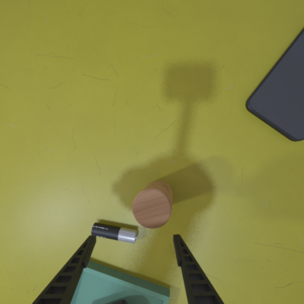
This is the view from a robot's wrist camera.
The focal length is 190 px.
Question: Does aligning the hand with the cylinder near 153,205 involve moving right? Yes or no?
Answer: yes

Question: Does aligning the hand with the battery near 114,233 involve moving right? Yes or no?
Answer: no

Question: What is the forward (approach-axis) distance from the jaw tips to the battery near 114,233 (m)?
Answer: About 0.054 metres along the axis.

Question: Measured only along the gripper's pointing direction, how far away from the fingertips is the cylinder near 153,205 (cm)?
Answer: Close to 0.9 centimetres.

